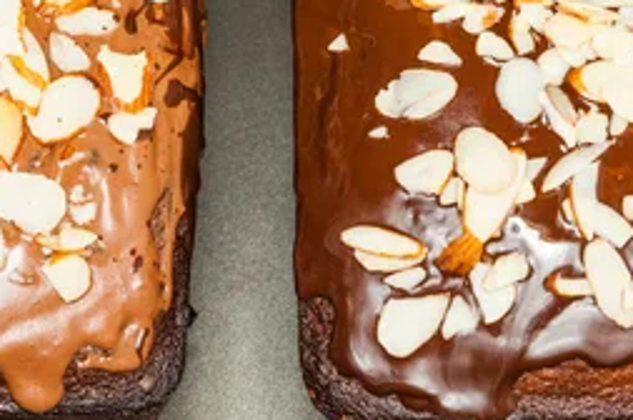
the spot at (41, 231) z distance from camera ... 395 mm
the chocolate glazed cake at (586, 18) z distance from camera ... 408 mm
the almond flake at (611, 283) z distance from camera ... 390 mm
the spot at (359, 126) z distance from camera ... 407 mm
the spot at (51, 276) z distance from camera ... 394 mm
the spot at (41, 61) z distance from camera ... 405 mm
